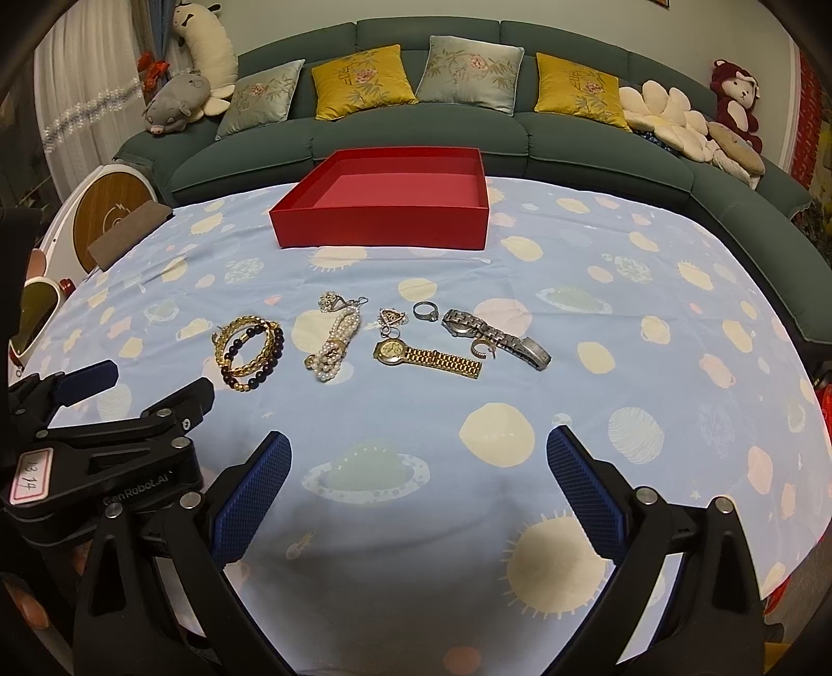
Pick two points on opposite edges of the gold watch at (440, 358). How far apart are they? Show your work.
Actual size ≈ 7.9 cm
Edges: (375, 348), (481, 365)
Size in pixels = √((481 - 375)² + (365 - 348)²) = 107 px
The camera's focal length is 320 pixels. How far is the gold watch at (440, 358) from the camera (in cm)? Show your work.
Distance = focal length × actual size / size in pixels = 320 × 7.9 / 107 = 23.6 cm
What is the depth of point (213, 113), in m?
1.050
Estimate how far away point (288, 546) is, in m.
0.143
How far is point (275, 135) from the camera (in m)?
0.935
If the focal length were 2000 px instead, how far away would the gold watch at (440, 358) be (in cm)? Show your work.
Distance = focal length × actual size / size in pixels = 2000 × 7.9 / 107 = 147.7 cm
